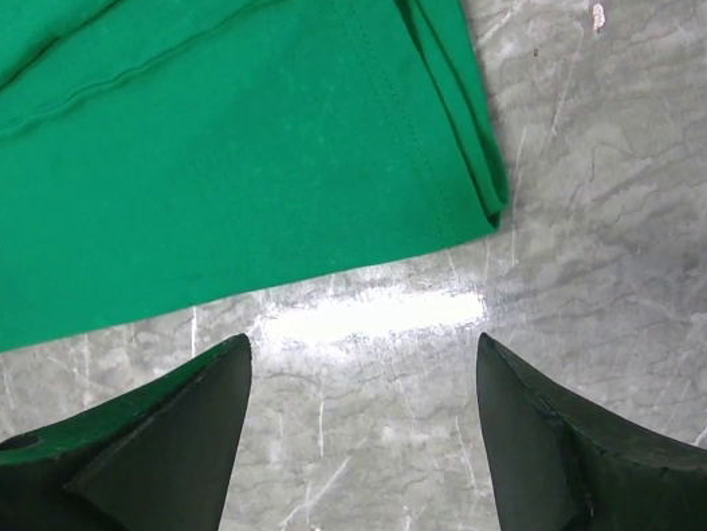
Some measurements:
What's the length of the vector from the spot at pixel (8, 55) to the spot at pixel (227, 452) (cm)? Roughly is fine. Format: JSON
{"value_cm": 25}
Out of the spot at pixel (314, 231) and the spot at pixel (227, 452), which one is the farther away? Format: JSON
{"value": "spot at pixel (314, 231)"}
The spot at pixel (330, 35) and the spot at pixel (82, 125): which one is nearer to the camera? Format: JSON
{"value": "spot at pixel (330, 35)"}
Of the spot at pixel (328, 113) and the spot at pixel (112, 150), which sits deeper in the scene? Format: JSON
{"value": "spot at pixel (112, 150)"}
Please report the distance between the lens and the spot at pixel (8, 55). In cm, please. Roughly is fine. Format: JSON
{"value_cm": 27}
